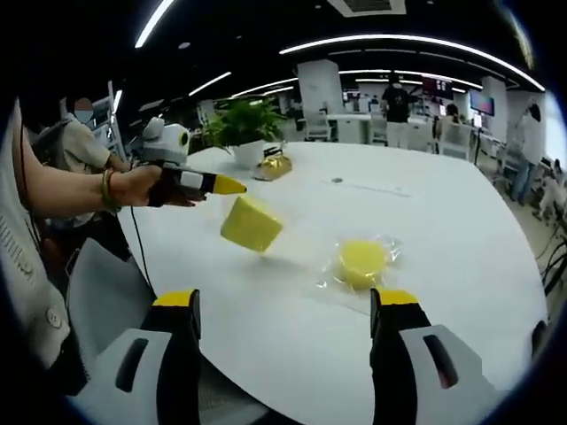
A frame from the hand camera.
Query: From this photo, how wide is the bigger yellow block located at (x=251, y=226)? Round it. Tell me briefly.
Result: Around 8cm across.
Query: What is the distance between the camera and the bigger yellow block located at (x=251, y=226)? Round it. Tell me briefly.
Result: Estimated at 28cm.
